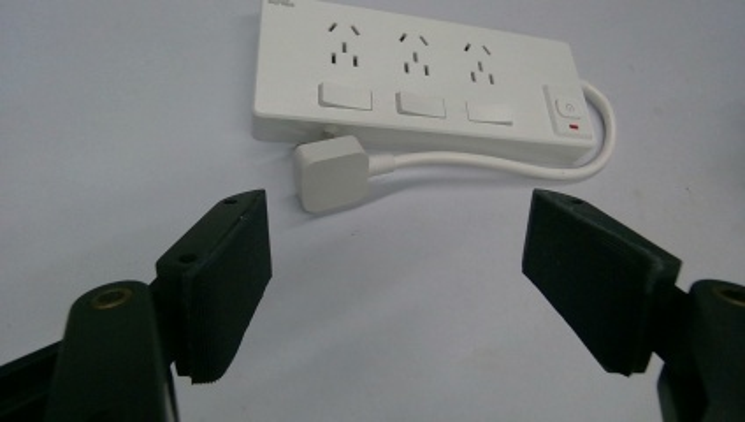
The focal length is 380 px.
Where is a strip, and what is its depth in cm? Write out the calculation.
Pixel: (413, 83)
Edges: (258, 67), (581, 98)
Size in pixels = √((581 - 258)² + (98 - 67)²) = 324 px
Real size ≈ 20.1 cm
Depth = focal length × real size / size in pixels = 380 × 20.1 / 324 = 23.6 cm
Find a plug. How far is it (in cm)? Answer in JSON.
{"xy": [331, 173], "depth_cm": 18.6}
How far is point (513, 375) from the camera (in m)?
0.20
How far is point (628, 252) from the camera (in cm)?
7.4
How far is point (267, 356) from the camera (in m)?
0.18
